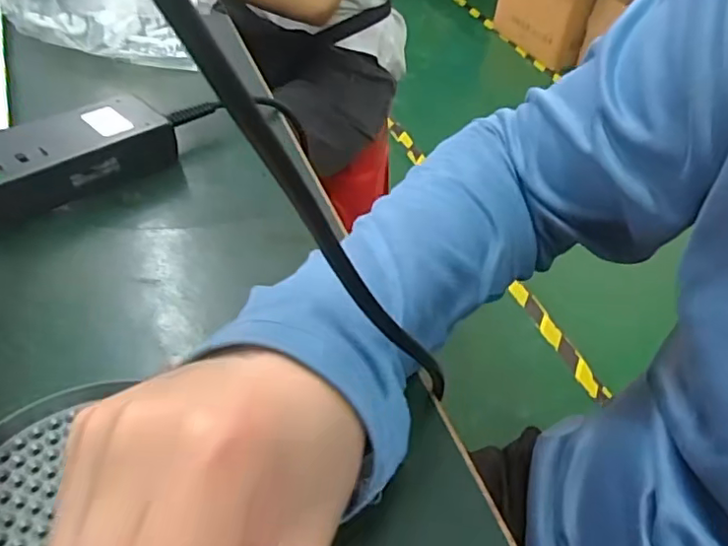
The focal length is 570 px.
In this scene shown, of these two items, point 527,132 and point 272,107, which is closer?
point 527,132

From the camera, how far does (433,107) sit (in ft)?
7.00

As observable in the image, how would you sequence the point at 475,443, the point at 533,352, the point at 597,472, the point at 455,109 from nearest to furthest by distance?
the point at 597,472
the point at 475,443
the point at 533,352
the point at 455,109

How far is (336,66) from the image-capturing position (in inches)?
33.78

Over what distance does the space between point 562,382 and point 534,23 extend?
5.772ft

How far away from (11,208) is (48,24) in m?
0.26

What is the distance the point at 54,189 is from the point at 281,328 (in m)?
0.24

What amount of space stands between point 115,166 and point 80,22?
0.797 ft

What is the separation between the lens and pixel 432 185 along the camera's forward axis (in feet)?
0.99

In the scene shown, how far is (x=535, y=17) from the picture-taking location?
7.883ft

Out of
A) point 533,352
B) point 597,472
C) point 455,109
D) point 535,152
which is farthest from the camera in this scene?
point 455,109

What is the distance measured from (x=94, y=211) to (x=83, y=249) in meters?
0.03

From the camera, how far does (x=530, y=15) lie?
241.2cm

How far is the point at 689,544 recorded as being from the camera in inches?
9.61

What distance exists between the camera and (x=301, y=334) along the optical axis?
18.4 cm

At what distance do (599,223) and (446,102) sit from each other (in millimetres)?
1996

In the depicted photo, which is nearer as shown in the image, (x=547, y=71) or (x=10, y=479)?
(x=10, y=479)

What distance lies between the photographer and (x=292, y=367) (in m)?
0.17

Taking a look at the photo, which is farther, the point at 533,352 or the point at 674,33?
the point at 533,352

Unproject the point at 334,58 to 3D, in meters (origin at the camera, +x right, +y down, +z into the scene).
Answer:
(-0.043, -0.318, 0.852)

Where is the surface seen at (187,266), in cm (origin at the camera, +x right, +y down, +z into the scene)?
(-9.8, -0.4, 32.6)

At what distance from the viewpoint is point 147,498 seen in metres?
0.13

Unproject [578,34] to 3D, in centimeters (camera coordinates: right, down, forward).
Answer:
(91.1, -101.2, 237.3)
